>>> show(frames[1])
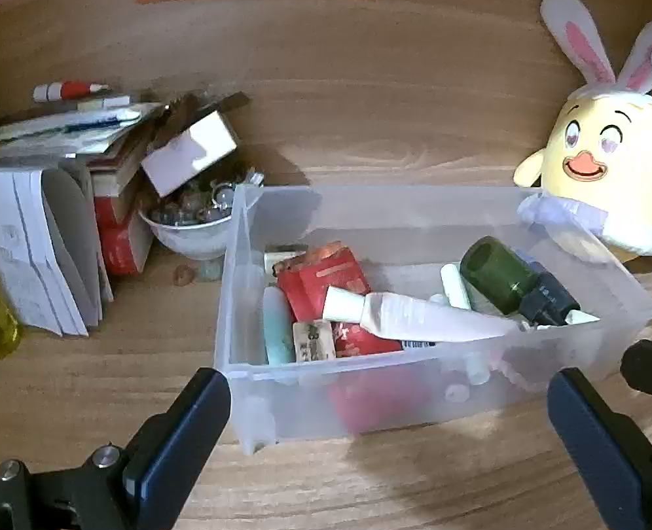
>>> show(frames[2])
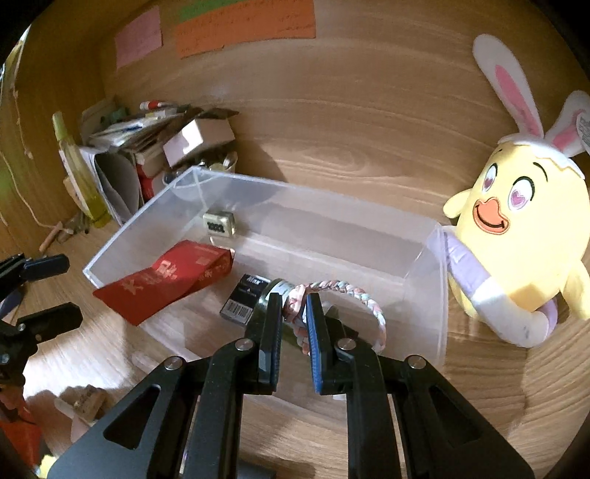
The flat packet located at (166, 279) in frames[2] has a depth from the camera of 15.7 centimetres.
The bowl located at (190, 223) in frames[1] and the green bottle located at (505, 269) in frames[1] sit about 23.5 centimetres from each other.
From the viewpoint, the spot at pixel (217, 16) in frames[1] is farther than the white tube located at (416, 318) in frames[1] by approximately 3.8 centimetres.
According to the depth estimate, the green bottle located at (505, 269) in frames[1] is 27.6 centimetres from the camera.
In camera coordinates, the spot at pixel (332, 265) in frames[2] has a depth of 22.8 centimetres.
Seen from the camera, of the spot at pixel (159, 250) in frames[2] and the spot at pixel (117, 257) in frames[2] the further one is the spot at pixel (159, 250) in frames[2].
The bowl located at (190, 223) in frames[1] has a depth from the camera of 28.8 centimetres.
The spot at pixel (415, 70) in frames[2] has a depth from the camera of 15.2 centimetres.
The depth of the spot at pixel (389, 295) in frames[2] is 20.0 centimetres.
